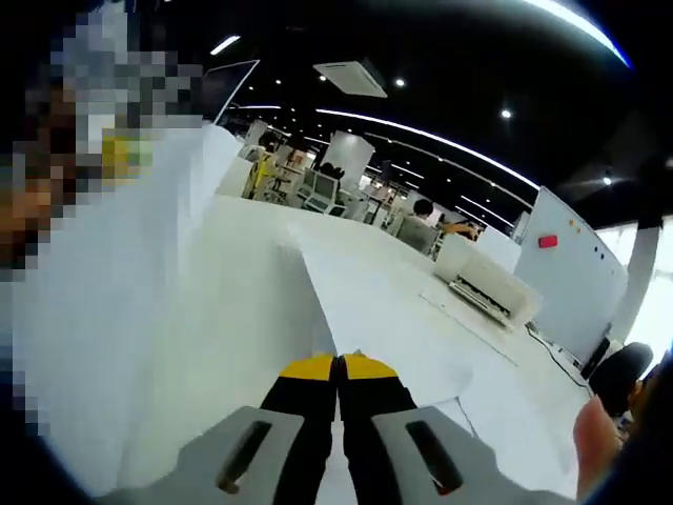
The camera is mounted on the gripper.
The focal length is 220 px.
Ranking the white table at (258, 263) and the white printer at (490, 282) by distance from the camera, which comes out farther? The white printer.
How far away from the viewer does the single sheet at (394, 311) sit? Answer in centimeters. 32 cm.
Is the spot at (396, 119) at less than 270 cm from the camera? No.
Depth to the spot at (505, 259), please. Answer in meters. 0.76 m.
